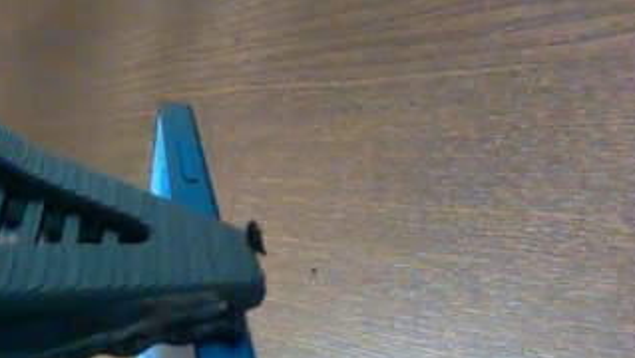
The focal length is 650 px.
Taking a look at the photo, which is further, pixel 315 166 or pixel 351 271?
pixel 315 166

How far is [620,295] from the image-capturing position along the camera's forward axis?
0.719 ft

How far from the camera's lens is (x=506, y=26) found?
25.9 cm

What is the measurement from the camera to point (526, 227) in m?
0.244

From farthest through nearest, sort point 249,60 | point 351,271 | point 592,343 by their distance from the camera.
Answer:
point 249,60 > point 351,271 > point 592,343

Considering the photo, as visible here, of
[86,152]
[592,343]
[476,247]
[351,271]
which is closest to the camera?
[592,343]

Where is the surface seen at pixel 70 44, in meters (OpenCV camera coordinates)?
(-0.218, -0.118, 0.558)

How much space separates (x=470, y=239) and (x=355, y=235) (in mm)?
59

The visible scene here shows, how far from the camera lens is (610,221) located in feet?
0.736

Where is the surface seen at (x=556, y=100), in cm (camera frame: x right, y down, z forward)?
(8.2, -2.6, 24.2)

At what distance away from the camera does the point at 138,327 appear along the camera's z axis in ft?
0.247

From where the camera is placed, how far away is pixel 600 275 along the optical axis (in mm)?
224

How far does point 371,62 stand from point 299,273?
10.7cm

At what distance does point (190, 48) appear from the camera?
0.416 meters

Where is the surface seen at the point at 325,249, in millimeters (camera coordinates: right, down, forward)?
(3, 35, 315)

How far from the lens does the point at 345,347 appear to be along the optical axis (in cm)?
29.9

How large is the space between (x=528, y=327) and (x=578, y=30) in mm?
104

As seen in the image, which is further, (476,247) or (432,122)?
(432,122)

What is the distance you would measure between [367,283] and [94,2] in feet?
1.202

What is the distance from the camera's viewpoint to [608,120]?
229 mm

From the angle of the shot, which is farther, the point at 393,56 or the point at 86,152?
the point at 86,152

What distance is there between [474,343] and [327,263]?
3.32 inches

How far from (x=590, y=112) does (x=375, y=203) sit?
96mm
